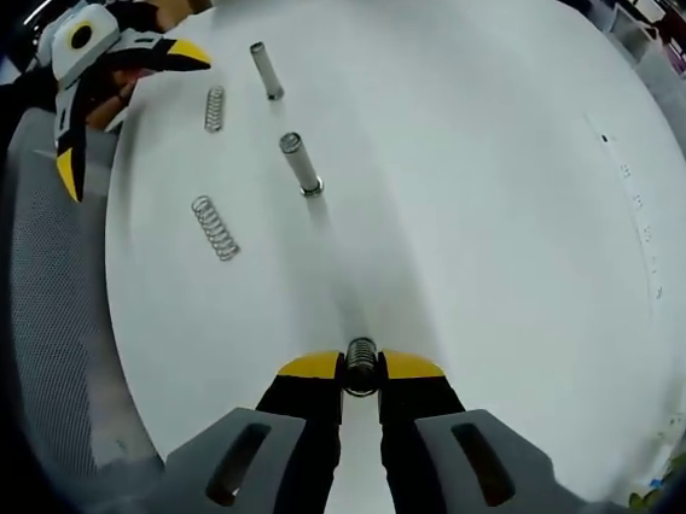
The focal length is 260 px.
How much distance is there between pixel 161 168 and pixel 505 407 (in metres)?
0.353

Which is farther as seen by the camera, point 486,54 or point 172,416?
point 486,54

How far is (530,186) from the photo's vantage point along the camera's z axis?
158mm

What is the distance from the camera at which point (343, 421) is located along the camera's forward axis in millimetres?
143

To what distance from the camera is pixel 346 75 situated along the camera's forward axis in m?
0.187

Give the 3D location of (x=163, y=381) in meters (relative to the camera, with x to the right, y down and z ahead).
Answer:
(-0.150, 0.107, 0.155)

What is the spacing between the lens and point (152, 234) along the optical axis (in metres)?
0.176

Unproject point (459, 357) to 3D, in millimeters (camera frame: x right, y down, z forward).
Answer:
(74, 67, 144)

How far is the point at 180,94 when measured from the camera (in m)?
0.204

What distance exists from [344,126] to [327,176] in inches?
1.82

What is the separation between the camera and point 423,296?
0.153 metres

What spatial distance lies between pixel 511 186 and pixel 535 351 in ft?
0.419

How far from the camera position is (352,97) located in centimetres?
18.1

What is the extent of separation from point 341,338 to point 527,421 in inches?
6.56

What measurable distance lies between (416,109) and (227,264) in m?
0.188

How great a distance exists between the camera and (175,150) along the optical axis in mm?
189

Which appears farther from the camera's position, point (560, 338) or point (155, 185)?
point (155, 185)

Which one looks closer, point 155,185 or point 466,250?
point 466,250

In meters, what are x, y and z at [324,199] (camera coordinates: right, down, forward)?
(-0.013, -0.038, 0.168)

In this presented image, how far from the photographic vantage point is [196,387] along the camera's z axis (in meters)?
0.153

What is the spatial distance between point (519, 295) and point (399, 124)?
0.156 meters
